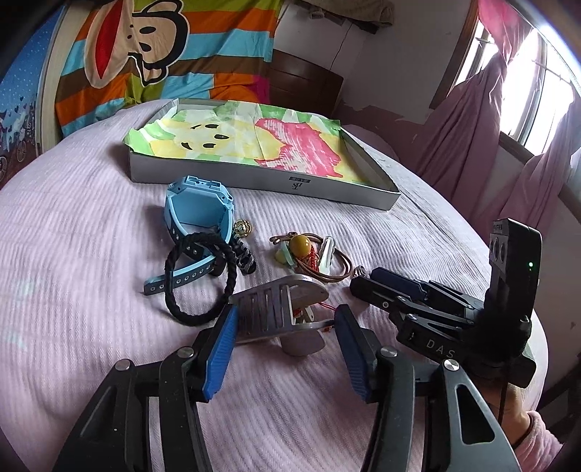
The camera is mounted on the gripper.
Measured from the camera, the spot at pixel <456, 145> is 0.724 m away.
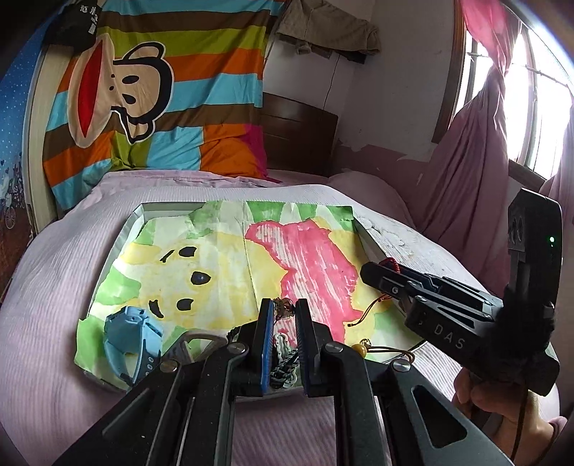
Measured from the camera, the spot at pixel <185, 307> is 0.201 m away.
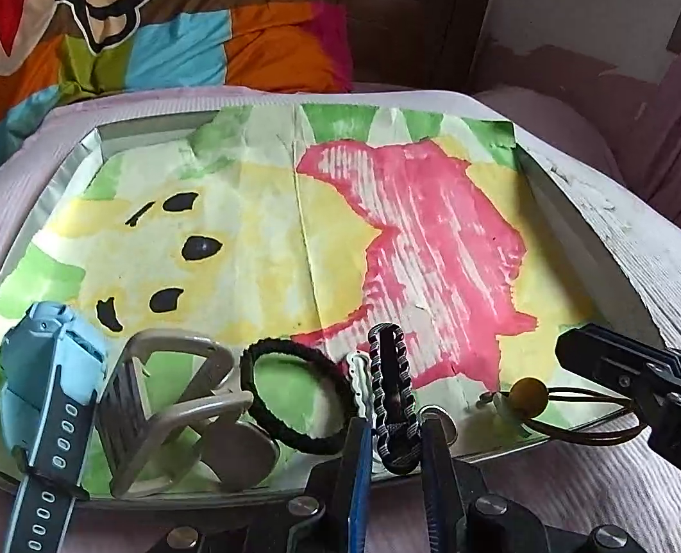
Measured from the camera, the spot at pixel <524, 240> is 0.258 m away.
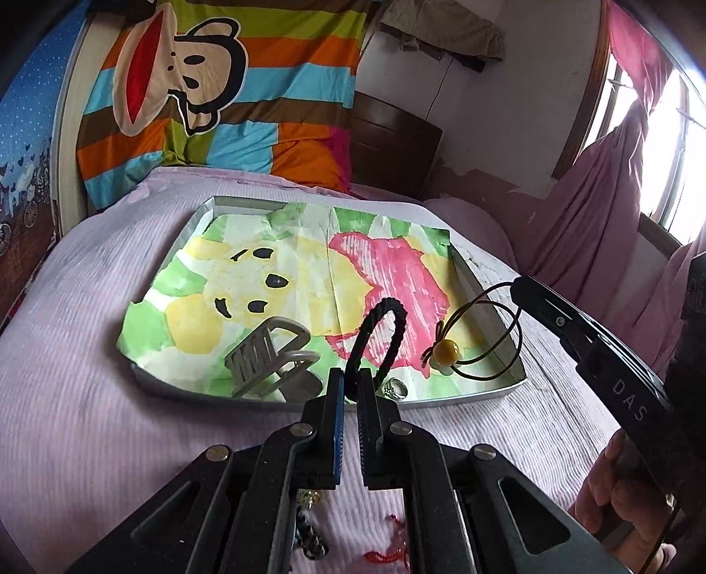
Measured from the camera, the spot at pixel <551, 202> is 0.801 m away.
